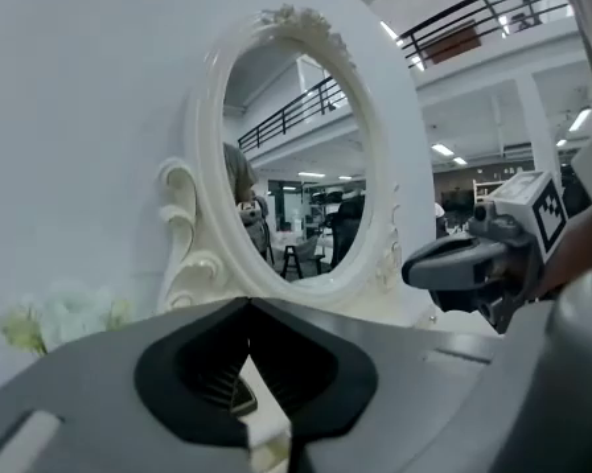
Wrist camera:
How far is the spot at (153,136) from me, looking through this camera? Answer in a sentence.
It's roughly 21.5 cm from the lens.

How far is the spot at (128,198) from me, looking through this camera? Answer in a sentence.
It's roughly 20.7 cm from the lens.

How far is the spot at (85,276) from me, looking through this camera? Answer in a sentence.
It's roughly 17.8 cm from the lens.

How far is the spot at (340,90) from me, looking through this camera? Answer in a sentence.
It's roughly 48.2 cm from the lens.

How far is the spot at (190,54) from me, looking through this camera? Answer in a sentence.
It's roughly 22.1 cm from the lens.

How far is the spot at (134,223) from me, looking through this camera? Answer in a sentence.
It's roughly 21.5 cm from the lens.

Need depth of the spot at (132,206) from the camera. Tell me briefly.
Looks like 21.1 cm.

